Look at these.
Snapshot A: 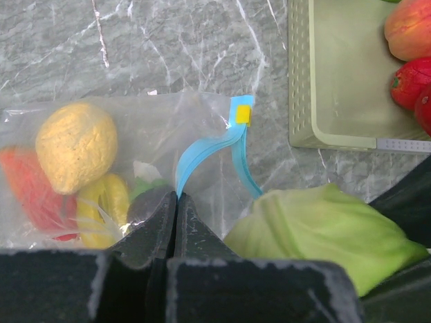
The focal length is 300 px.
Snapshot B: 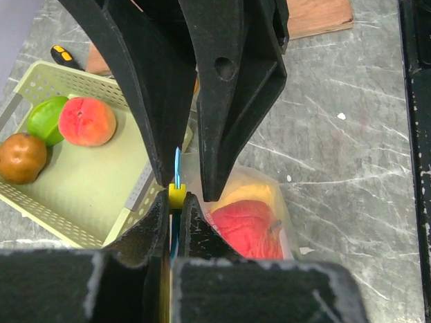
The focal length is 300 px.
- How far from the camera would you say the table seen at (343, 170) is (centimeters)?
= 37.0
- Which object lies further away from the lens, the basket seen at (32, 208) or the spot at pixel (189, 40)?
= basket seen at (32, 208)
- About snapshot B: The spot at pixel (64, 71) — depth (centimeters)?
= 44.1
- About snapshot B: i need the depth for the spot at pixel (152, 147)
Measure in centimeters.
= 15.4
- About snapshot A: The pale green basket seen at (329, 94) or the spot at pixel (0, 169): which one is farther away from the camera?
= pale green basket seen at (329, 94)
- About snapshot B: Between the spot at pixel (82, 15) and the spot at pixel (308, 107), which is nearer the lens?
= spot at pixel (82, 15)
